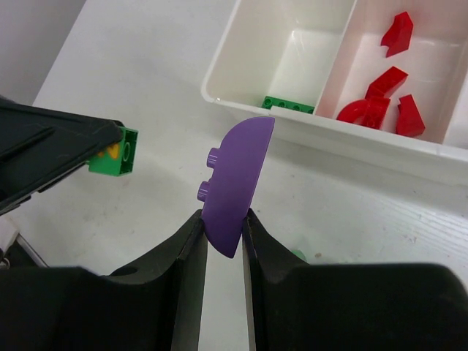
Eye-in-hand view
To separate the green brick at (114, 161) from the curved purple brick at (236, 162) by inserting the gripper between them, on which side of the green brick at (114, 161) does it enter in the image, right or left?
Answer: Right.
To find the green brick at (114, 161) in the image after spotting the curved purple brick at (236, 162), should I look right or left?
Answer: Left.
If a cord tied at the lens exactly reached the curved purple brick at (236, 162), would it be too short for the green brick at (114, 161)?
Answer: Yes.
